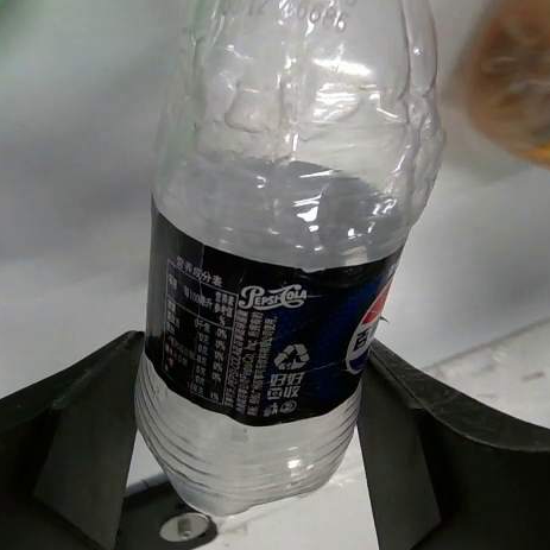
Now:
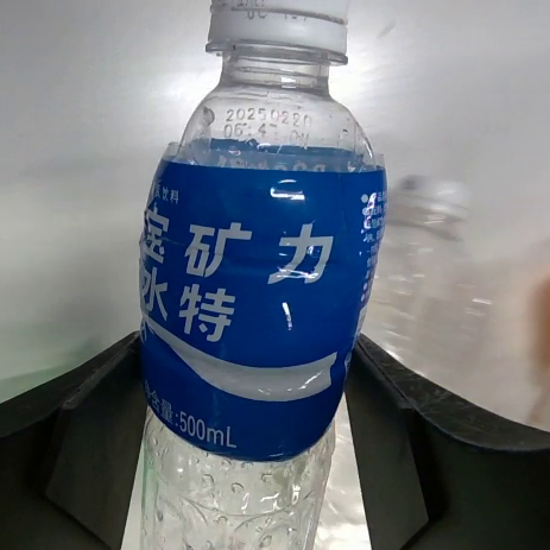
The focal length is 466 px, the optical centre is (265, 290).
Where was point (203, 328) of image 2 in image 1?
moved
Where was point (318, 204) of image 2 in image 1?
moved
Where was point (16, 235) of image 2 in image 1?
out of view
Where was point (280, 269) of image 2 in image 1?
moved
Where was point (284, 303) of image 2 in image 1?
moved
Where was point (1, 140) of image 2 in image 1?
out of view
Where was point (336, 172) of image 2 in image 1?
moved
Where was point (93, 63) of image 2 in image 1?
out of view
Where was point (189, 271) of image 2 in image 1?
moved
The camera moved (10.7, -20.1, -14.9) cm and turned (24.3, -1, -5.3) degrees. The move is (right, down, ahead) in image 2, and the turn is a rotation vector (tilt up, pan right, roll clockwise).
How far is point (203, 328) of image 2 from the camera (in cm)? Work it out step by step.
In image 1: it moved, so can't triangulate
Depth: about 10.2 cm
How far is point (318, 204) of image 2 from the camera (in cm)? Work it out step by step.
In image 1: it moved, so can't triangulate
Depth: about 9.5 cm
